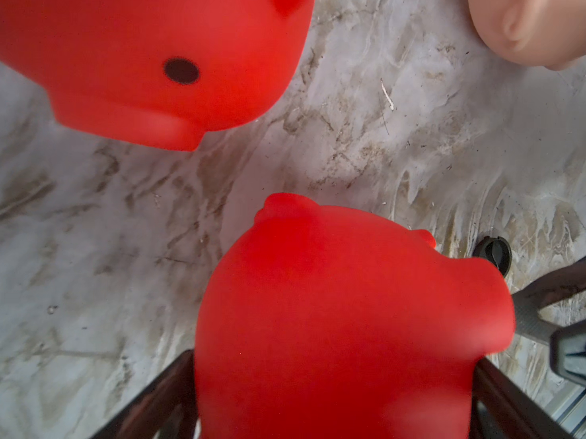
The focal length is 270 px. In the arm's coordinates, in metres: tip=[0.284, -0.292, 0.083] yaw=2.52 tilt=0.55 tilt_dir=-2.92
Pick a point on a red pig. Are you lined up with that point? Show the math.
Red pig: at (160, 50)
Spot straight below the gripper: (332, 361)
Gap right in the picture ≈ -0.047 m
Gap up in the picture ≈ 0.086 m
Picture right, in the arm's axes = (cos(yaw), sin(yaw)) = (cos(2.52), sin(2.52)) = (-0.813, 0.582)
Picture up, in the arm's axes = (-sin(yaw), cos(yaw)) = (-0.582, -0.813)
Move = gap right * picture right + gap up * picture up = -0.047 * (-0.813, 0.582) + 0.086 * (-0.582, -0.813) = (-0.012, -0.097) m
Goal = tip + move = (0.284, -0.292) + (-0.012, -0.097) = (0.272, -0.389) m
Length of the move = sqrt((-0.012)^2 + (-0.097)^2) = 0.098 m
Lined up (within 0.02 m)? 0.098 >= 0.02, so no
